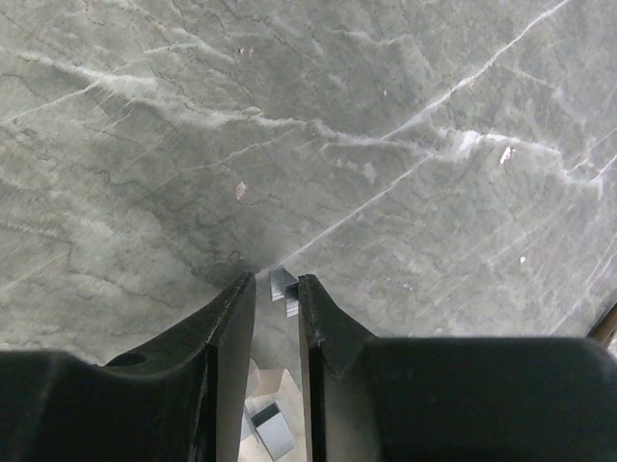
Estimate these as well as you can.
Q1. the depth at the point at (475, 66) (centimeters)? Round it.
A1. 18 centimeters

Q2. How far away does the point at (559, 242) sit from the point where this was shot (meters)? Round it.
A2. 0.27 meters

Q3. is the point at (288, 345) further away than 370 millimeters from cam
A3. No

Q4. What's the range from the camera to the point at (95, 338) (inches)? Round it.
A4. 5 inches

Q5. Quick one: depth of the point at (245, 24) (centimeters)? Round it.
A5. 12 centimeters

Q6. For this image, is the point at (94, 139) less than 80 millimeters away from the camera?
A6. No

